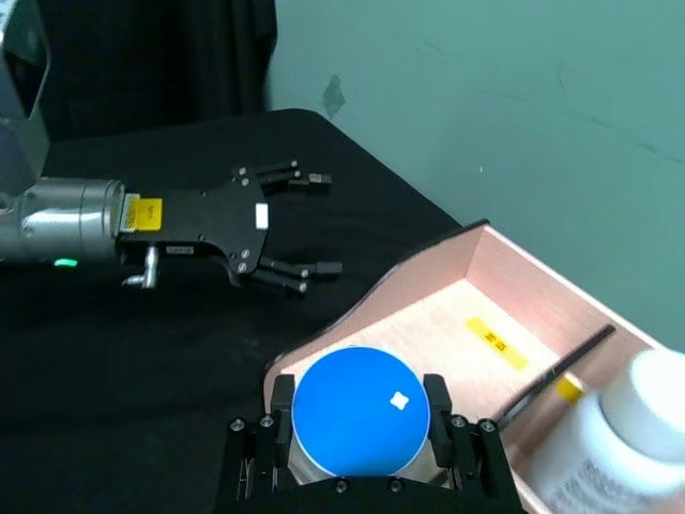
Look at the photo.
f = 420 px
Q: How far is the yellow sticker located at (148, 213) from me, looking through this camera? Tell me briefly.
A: Somewhere near 28.1 cm.
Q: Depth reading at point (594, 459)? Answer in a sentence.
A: I'd say 16.9 cm.
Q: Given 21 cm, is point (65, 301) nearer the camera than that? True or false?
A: False
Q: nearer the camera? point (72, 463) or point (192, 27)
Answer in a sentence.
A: Point (72, 463) sits closer.
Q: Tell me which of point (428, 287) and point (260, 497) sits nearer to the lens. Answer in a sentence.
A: Point (260, 497) is closer to the camera.
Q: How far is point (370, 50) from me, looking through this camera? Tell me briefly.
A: About 61.7 cm.
